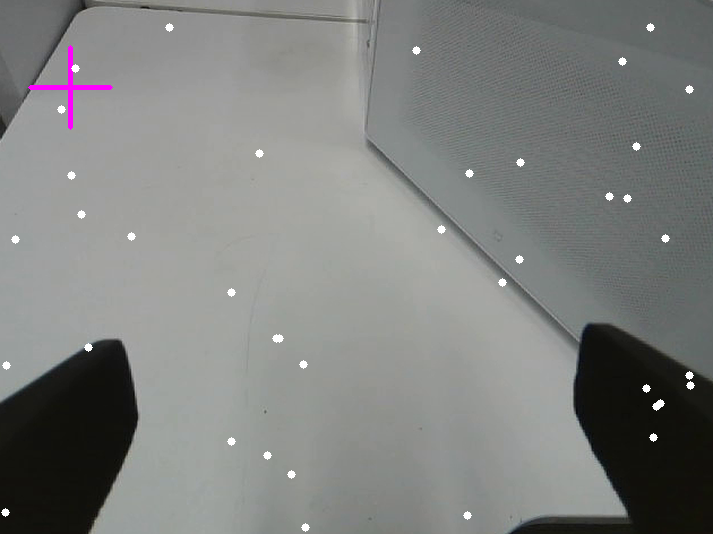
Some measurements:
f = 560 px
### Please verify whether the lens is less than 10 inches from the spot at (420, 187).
No.

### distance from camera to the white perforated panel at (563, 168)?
13.8 inches.

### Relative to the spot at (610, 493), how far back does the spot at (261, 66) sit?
10.8 inches.

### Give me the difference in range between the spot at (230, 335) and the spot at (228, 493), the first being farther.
2.7 inches.

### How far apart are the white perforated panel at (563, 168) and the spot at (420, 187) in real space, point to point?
6.6 inches.

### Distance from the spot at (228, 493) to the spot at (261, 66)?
18.2 inches.

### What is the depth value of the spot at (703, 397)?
3.5 inches.

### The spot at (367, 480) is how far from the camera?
13.7 inches.

